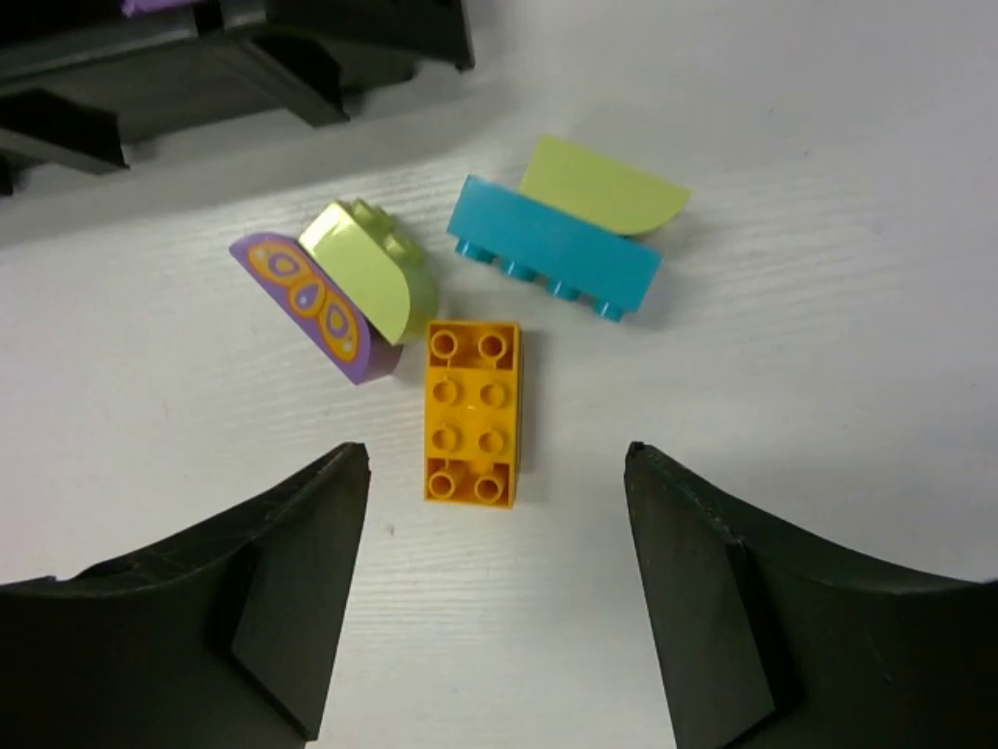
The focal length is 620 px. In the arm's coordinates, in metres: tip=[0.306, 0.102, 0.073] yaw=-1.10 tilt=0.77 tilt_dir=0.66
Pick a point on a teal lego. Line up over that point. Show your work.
Teal lego: pixel (538, 241)
Spot straight below the gripper: (533, 411)
Offset right in the picture ≈ 0.005 m
Offset up in the picture ≈ 0.057 m
Picture right, in the arm's axes = (cos(yaw), sin(yaw)) = (cos(-1.10), sin(-1.10)) = (0.454, -0.891)
Picture up, in the arm's axes = (-sin(yaw), cos(yaw)) = (0.891, 0.454)
Move = offset right · picture right + offset up · picture up = 0.005 · (0.454, -0.891) + 0.057 · (0.891, 0.454) = (0.053, 0.021) m
New position = tip + move = (0.306, 0.102) + (0.053, 0.021) = (0.359, 0.123) m
Length of the move = √(0.053² + 0.021²) = 0.057 m
Already lined up (within 0.02 m)? 0.057 ≥ 0.02, so no
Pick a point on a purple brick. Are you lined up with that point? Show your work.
Purple brick: pixel (272, 258)
Spot straight below the gripper: (533, 411)
Offset right in the picture ≈ -0.081 m
Offset up in the picture ≈ 0.053 m
Picture right, in the arm's axes = (cos(yaw), sin(yaw)) = (cos(-1.10), sin(-1.10)) = (0.454, -0.891)
Picture up, in the arm's axes = (-sin(yaw), cos(yaw)) = (0.891, 0.454)
Move = offset right · picture right + offset up · picture up = -0.081 · (0.454, -0.891) + 0.053 · (0.891, 0.454) = (0.010, 0.096) m
New position = tip + move = (0.306, 0.102) + (0.010, 0.096) = (0.316, 0.198) m
Length of the move = √(0.010² + 0.096²) = 0.097 m
Lined up (within 0.02 m)? 0.097 ≥ 0.02, so no
